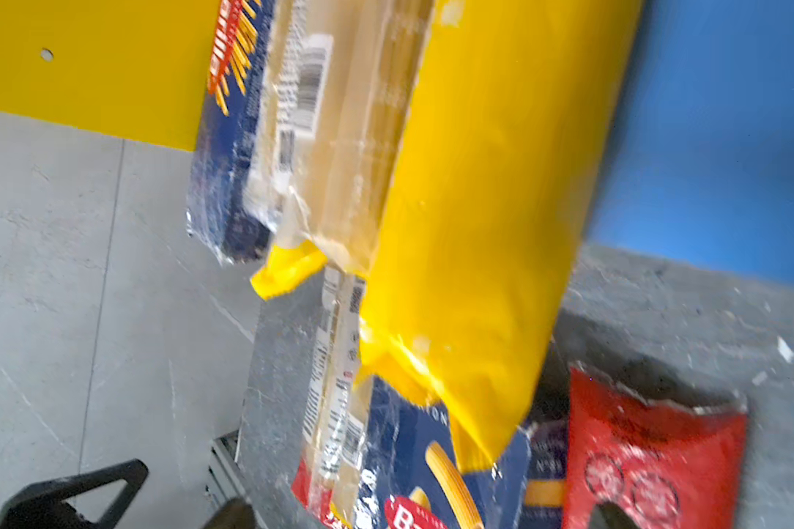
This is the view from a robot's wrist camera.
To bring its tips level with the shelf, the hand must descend twenty-two centimetres.
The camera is twenty-eight centimetres above the shelf.
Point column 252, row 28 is eighteen centimetres above the shelf.
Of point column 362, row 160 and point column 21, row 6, point column 362, row 160 is lower.
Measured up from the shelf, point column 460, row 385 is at eighteen centimetres.
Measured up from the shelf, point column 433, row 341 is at nineteen centimetres.
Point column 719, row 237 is fifteen centimetres above the shelf.
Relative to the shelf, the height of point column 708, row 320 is zero centimetres.
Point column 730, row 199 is fifteen centimetres above the shelf.
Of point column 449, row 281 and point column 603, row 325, point column 603, row 325 is lower.
